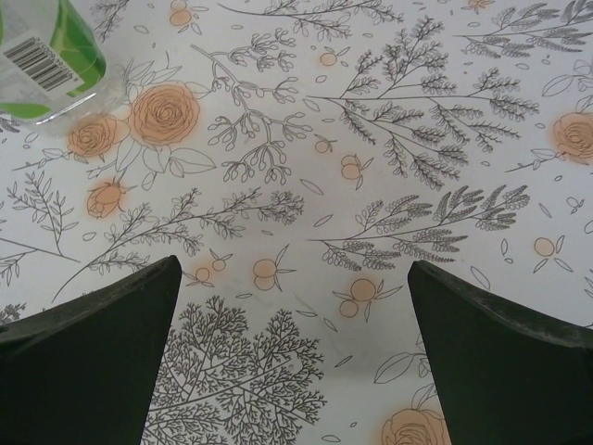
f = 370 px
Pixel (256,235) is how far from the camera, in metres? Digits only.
0.181
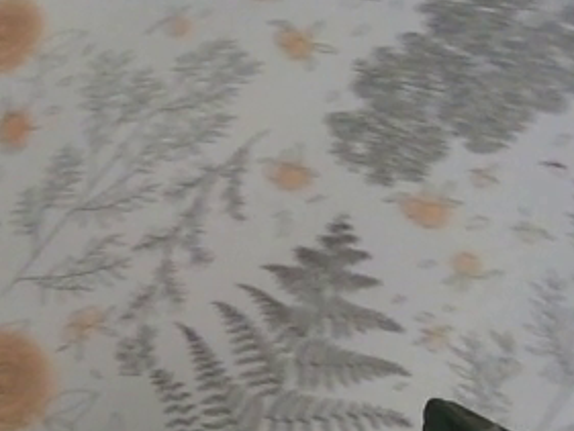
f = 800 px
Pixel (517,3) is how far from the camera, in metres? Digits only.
0.370
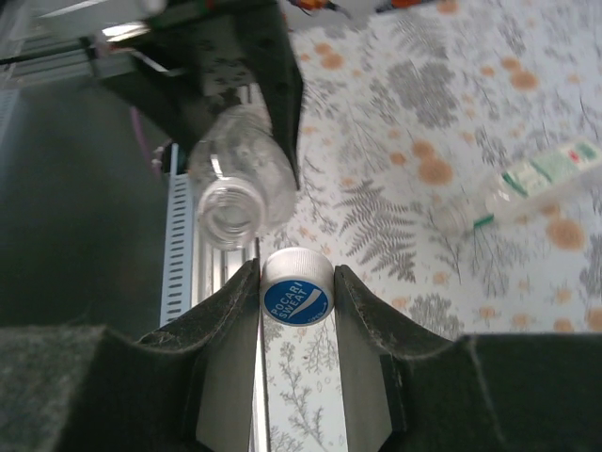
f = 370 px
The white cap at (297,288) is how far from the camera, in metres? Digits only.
0.133
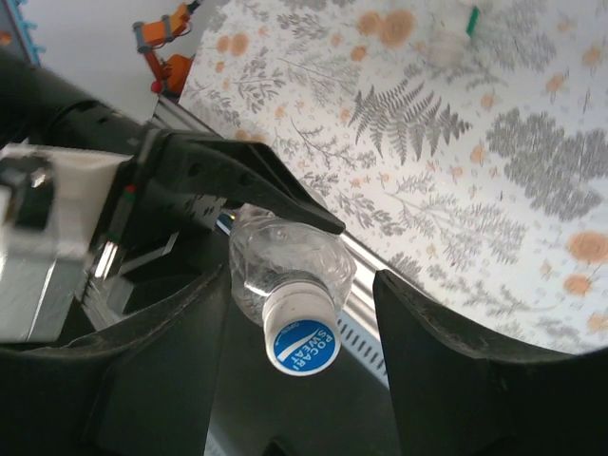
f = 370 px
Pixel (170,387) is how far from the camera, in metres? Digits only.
0.085
